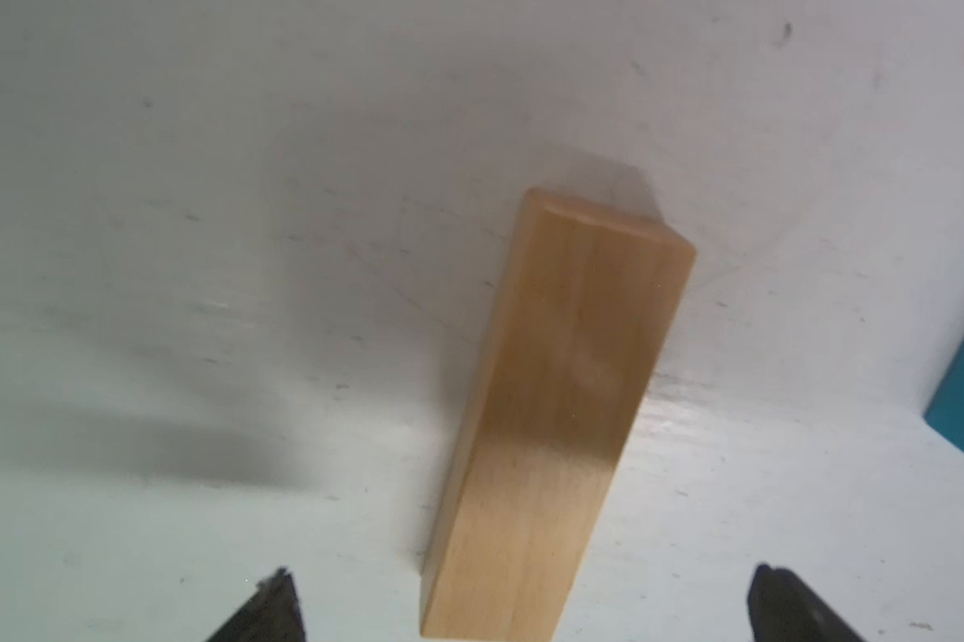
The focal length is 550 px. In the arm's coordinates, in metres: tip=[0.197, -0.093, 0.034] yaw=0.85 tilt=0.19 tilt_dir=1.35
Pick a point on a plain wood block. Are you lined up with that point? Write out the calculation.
Plain wood block: at (558, 415)
Spot straight below the gripper: (524, 525)
Offset right in the image ≈ 0.007 m
Offset up in the image ≈ 0.024 m
Image right, in the arm's axes = (cos(yaw), sin(yaw)) = (cos(0.85), sin(0.85)) = (0.660, 0.751)
Image up, in the arm's axes = (-sin(yaw), cos(yaw)) = (-0.751, 0.660)
Move = offset right × image right + offset up × image up = 0.007 × (0.660, 0.751) + 0.024 × (-0.751, 0.660) = (-0.013, 0.021) m
Target = tip + move = (0.197, -0.093) + (-0.013, 0.021) = (0.184, -0.072) m
Distance to move = √((-0.013)² + 0.021²) = 0.025 m
Lined up (within 0.02 m)? 0.025 ≥ 0.02, so no
